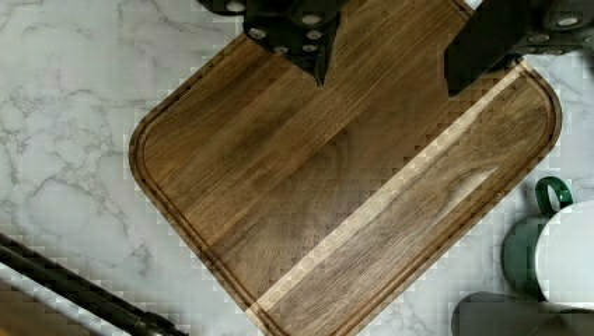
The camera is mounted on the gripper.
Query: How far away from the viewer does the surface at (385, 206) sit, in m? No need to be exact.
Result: 0.44 m
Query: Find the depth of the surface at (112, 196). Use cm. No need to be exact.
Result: 46 cm
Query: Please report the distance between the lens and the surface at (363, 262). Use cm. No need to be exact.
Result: 44 cm
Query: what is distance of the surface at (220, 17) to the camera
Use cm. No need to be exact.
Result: 48 cm
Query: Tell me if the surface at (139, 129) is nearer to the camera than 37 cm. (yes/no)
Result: no
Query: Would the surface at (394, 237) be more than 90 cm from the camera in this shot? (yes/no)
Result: no
